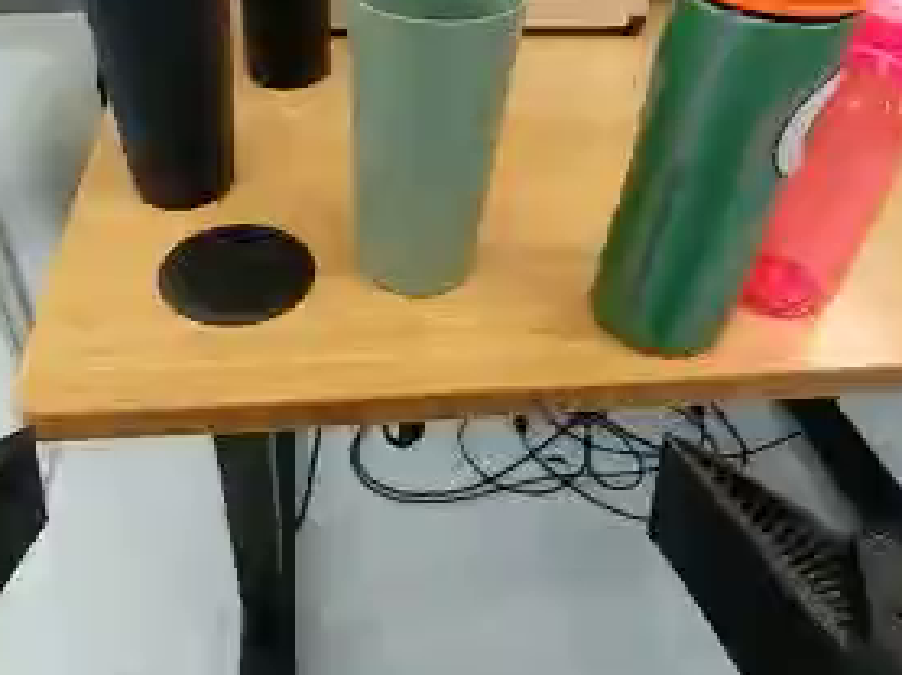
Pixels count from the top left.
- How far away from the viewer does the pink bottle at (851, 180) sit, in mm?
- roughly 381mm
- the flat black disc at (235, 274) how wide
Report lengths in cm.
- roughly 9.2cm
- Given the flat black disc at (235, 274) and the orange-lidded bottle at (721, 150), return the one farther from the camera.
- the flat black disc
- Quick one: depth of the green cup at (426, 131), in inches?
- roughly 14.7in
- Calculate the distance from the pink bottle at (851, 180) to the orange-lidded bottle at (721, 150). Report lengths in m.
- roughly 0.099m
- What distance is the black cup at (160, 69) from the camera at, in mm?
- roughly 443mm
